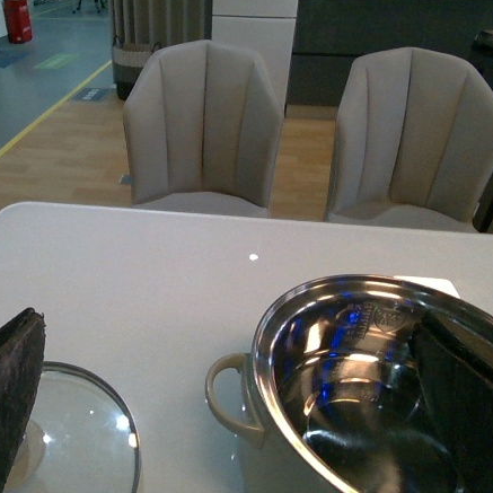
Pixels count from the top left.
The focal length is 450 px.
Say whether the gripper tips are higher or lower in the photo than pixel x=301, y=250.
Lower

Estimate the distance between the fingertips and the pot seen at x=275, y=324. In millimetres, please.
Around 305 millimetres

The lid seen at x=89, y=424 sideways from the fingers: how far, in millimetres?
Left by 105 millimetres

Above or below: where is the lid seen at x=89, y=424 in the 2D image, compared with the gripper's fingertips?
Below

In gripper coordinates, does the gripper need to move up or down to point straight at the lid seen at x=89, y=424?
Down

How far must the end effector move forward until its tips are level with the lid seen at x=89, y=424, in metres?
Around 0.222 metres

